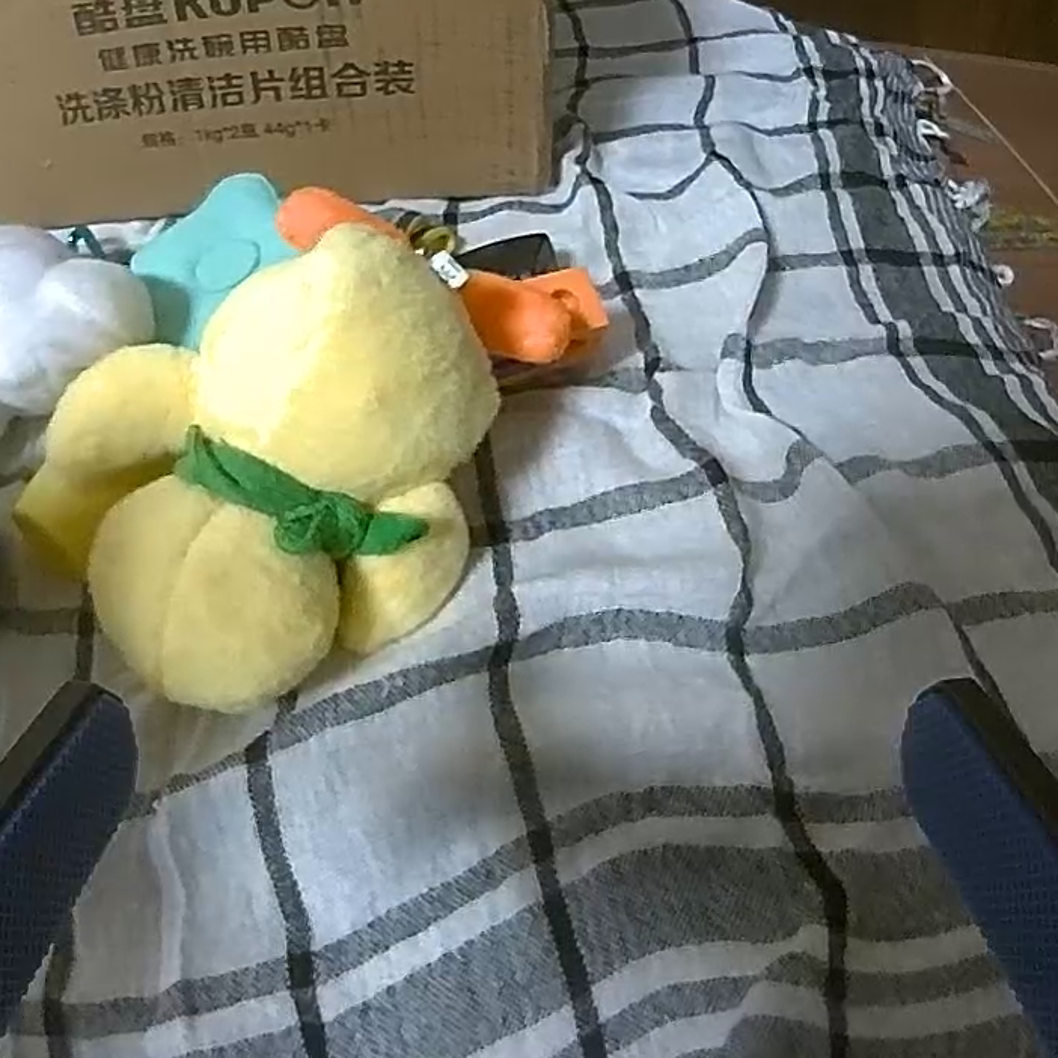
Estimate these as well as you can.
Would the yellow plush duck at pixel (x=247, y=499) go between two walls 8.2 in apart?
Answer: Yes.
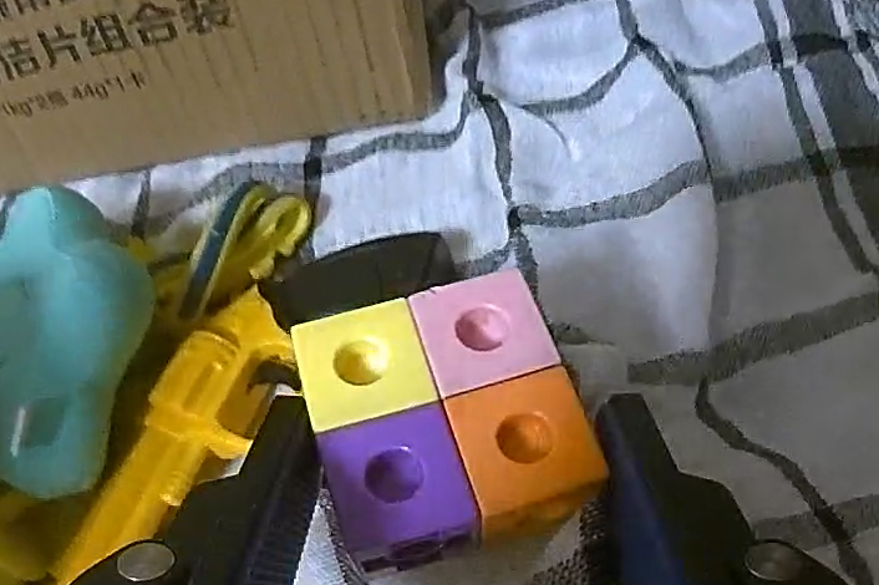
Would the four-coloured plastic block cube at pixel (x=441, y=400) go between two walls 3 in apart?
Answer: Yes.
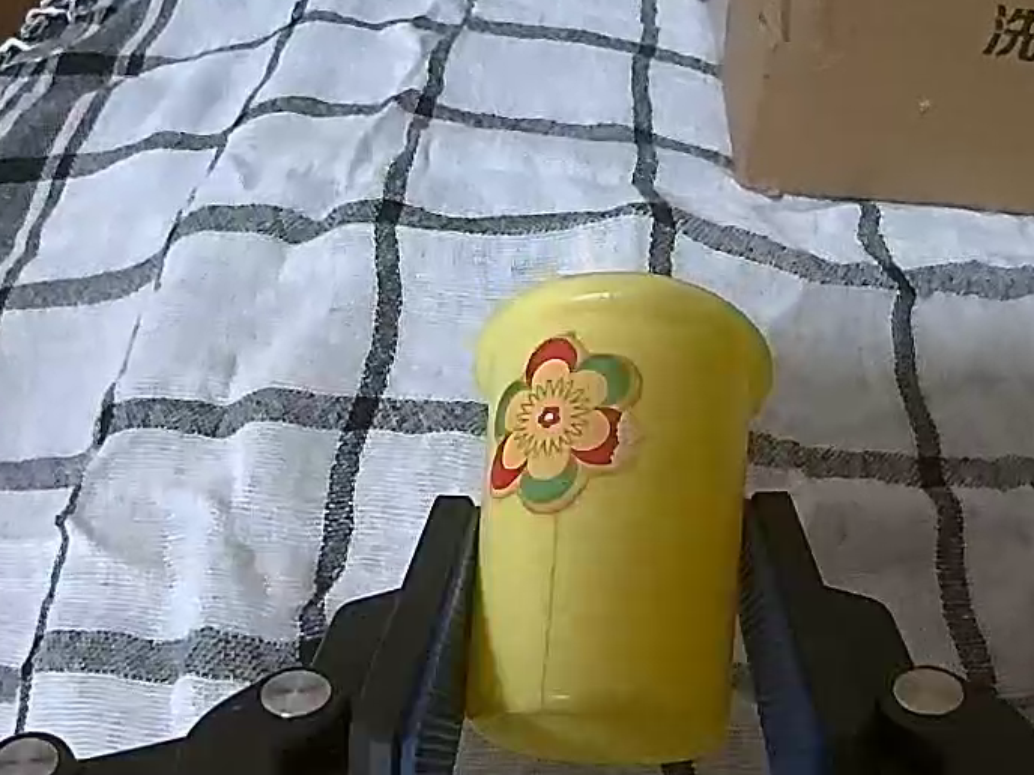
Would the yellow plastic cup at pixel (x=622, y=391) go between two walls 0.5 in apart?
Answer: No.
